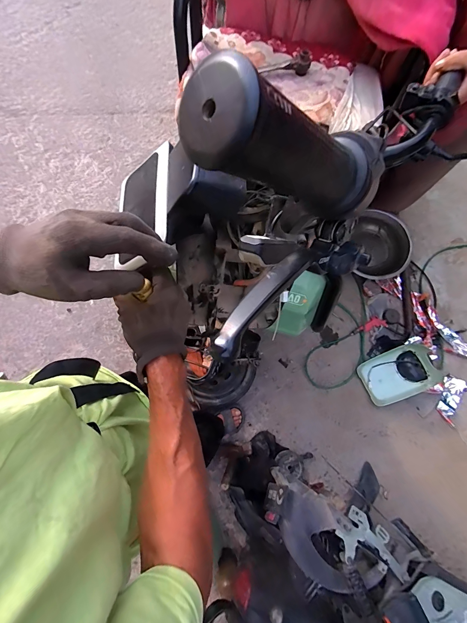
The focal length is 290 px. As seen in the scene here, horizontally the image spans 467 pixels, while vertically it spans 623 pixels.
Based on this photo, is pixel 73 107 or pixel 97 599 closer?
pixel 97 599

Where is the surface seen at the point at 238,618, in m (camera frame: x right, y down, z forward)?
(0.015, 0.844, 0.806)

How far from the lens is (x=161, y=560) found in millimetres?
291

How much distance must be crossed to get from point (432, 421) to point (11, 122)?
2691mm

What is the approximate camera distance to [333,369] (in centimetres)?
135.9

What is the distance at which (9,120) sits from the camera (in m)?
1.664

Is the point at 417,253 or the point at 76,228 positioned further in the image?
the point at 417,253

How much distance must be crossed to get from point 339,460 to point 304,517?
15.32 inches

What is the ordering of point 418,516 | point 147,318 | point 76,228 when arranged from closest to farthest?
point 76,228 → point 147,318 → point 418,516

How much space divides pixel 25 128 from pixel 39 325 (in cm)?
119.9

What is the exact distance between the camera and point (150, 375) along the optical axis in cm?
34.7

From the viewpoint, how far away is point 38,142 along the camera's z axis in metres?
1.636

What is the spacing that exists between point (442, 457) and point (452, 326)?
23.05 inches

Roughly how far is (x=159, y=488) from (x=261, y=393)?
104.5 centimetres

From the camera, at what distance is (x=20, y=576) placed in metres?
0.176

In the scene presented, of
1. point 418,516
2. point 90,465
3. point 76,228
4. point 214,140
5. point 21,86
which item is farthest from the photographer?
point 21,86

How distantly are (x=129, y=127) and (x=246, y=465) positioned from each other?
1893 millimetres

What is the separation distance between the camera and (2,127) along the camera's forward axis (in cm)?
166.0

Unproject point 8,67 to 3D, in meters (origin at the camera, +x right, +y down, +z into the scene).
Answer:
(-1.352, -1.466, 1.762)

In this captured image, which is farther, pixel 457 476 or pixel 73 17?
pixel 73 17

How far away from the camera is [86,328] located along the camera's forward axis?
4.562ft

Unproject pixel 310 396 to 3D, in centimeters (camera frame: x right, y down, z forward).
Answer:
(35.1, 38.4, 132.9)

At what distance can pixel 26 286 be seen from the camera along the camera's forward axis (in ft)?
0.859
